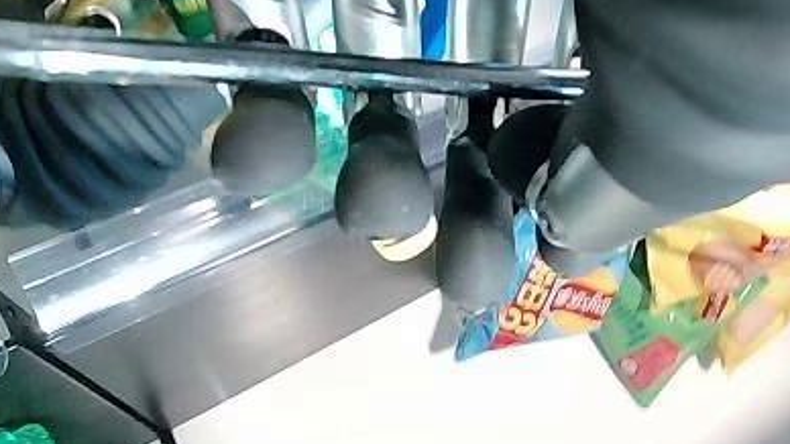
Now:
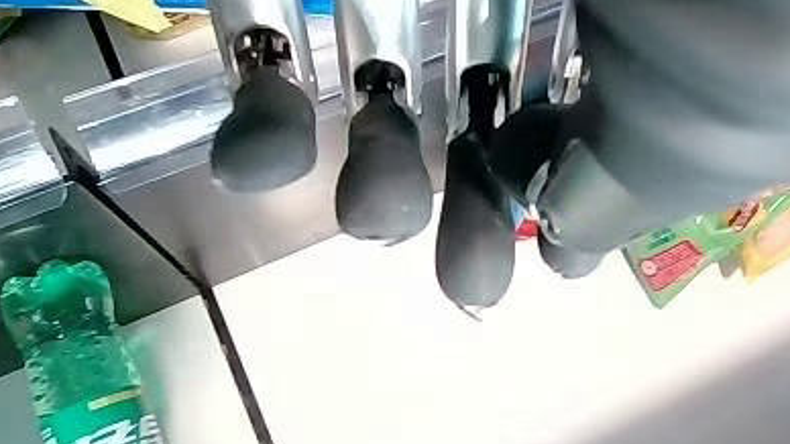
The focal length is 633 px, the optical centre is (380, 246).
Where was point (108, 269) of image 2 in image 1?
[55, 429]
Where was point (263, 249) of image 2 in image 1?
[228, 380]
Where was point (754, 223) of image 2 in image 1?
[726, 312]
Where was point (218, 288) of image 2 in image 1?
[179, 429]
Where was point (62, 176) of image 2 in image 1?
[3, 341]
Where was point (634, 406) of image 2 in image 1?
out of view
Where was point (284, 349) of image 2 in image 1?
out of view
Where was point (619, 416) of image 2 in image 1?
out of view
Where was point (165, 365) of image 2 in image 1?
out of view
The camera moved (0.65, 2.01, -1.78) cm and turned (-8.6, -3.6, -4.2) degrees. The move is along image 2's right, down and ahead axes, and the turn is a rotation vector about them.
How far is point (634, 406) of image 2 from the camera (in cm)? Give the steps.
Match in image 1: out of view, so can't triangulate
Depth ≈ 56.3 cm
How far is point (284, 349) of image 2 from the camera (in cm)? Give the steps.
Match in image 1: out of view, so can't triangulate
Depth ≈ 54.6 cm
